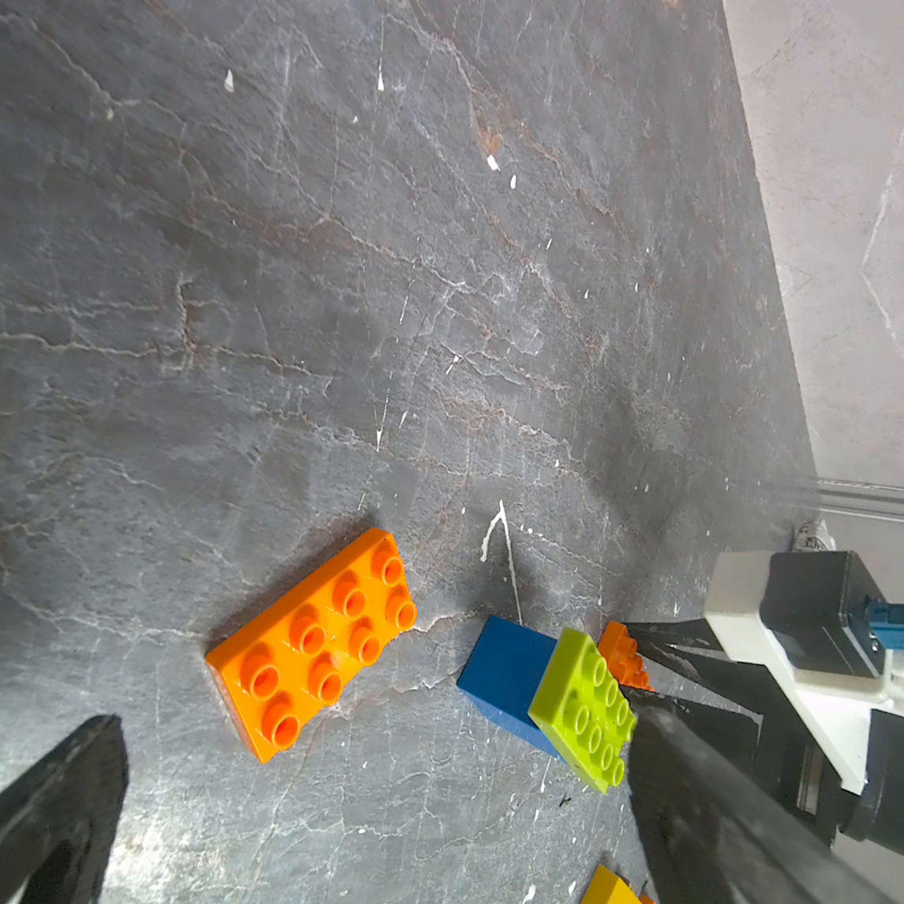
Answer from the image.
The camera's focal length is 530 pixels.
What's farther from the viewpoint: the blue brick @ (512,653) or the orange oblong brick @ (286,666)? Answer in a sentence.
Depth comparison of the blue brick @ (512,653) and the orange oblong brick @ (286,666): the farther is the blue brick.
What's the physical length of the orange oblong brick @ (286,666) (centimeters)? Answer in a sentence.
The overall length of the orange oblong brick @ (286,666) works out to 6.4 centimeters.
which one closer to camera, the lime brick @ (579,709) or the small orange brick @ (626,646)? Answer in a sentence.
Out of the lime brick @ (579,709) and the small orange brick @ (626,646), closest to the camera is the lime brick.
